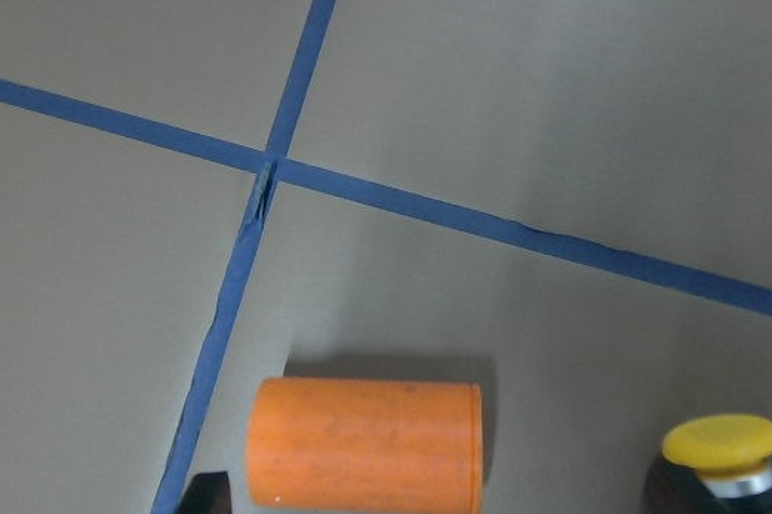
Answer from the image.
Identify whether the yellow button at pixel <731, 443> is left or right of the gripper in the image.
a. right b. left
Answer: a. right
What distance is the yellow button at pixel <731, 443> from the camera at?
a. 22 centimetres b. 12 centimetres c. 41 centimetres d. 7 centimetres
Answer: a. 22 centimetres
